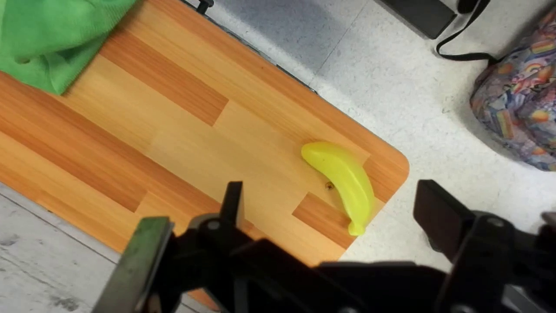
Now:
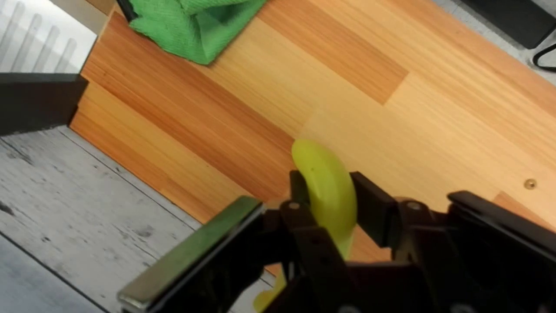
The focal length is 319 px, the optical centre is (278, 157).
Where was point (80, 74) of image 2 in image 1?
out of view
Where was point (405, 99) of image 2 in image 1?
[228, 121]
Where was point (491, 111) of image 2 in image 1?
[294, 130]
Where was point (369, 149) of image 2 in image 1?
[205, 162]
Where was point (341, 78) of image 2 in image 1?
[175, 104]
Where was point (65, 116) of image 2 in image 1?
out of view
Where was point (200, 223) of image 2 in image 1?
[77, 228]
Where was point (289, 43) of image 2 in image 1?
[129, 75]
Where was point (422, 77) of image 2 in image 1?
[239, 103]
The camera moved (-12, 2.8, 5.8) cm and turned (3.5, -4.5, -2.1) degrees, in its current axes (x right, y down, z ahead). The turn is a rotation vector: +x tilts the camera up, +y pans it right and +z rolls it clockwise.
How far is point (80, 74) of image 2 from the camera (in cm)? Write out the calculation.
Match in image 1: out of view, so can't triangulate
Estimated depth ≈ 28.0 cm
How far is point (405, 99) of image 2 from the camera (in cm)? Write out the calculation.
Match in image 1: (228, 121)
Lens distortion: small
With the camera's turn undone = (228, 121) rotated by (-3.5, 4.5, 2.1) degrees = (255, 140)
Parallax in x = 255 - 405 = -150 px
Pixels from centre = 255 - 278 = -23 px
Depth = (focal length × move right - pixels from centre × move ahead) / parallax = (319 × (-12) - (-23) × 5.8) / (-150) = (-3828 - (-133.4)) / (-150) = -3694.6 / (-150) = 24.6 cm
